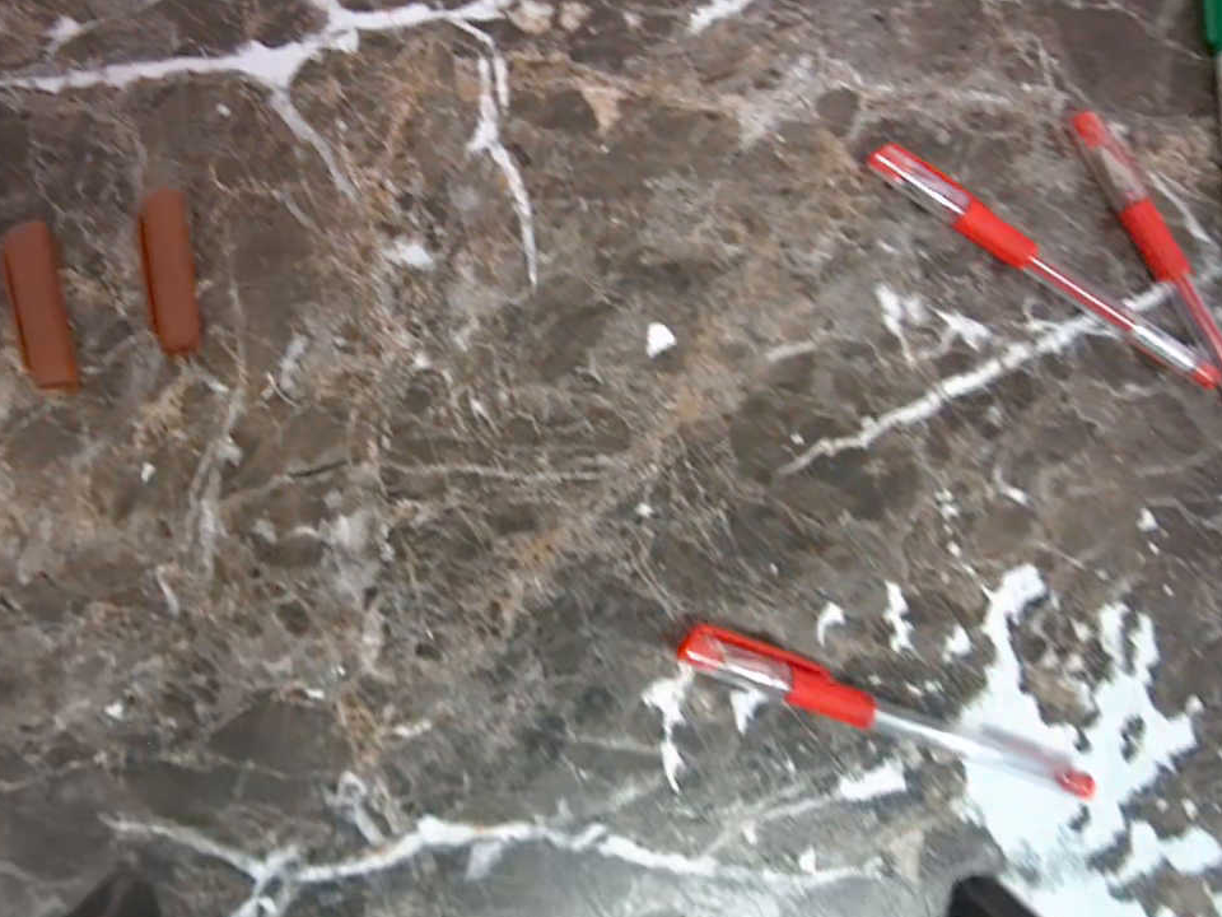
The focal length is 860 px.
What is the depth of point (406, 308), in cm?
26.2
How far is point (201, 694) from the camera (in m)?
0.240
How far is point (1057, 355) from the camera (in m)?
0.305
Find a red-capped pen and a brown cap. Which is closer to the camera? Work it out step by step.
Red-capped pen: pixel (732, 656), depth ≈ 26.5 cm
Brown cap: pixel (28, 254), depth ≈ 23.3 cm
Comparison: 23.3 < 26.5
Closer: brown cap
